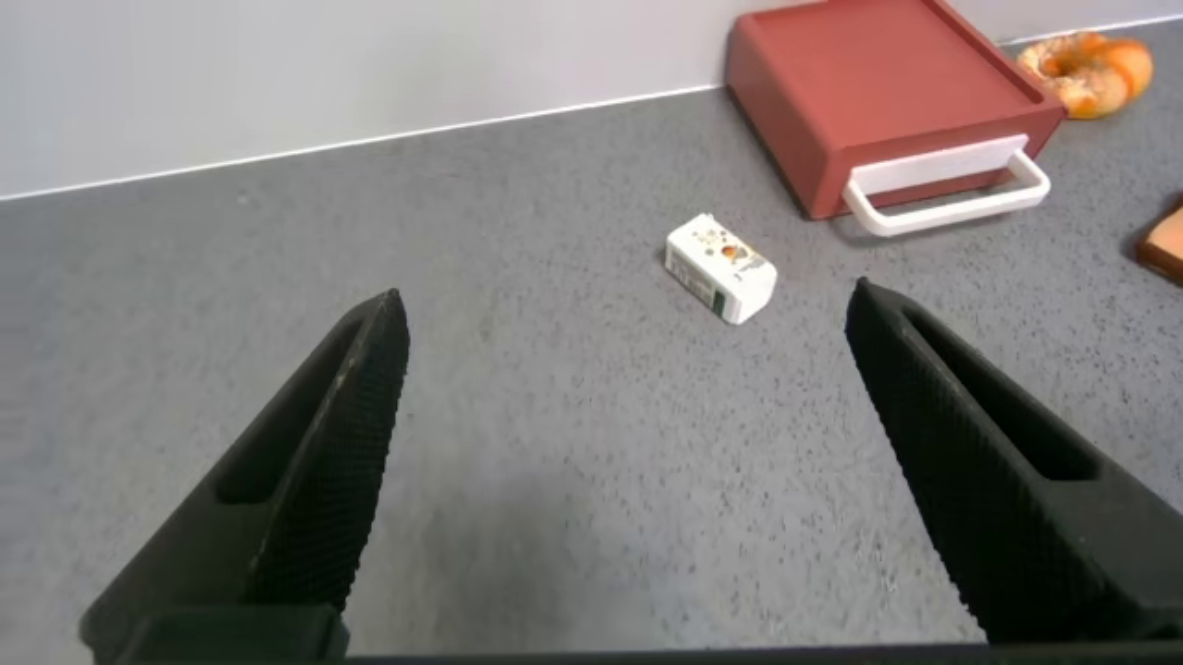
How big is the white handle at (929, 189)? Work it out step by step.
Real span ≈ 15.5 cm
Opposite edges: (849, 206), (1039, 168)
Span in pixels = √((1039 - 849)² + (206 - 168)²) = 194 px
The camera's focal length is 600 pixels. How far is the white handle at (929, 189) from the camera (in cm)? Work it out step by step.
Depth = focal length · real span / span in pixels = 600 · 15.5 / 194 = 47.9 cm
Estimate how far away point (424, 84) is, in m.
0.588
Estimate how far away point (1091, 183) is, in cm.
51.7
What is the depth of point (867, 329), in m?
0.113
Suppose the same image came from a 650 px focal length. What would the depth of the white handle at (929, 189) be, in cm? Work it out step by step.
Depth = focal length · real span / span in pixels = 650 · 15.5 / 194 = 51.9 cm
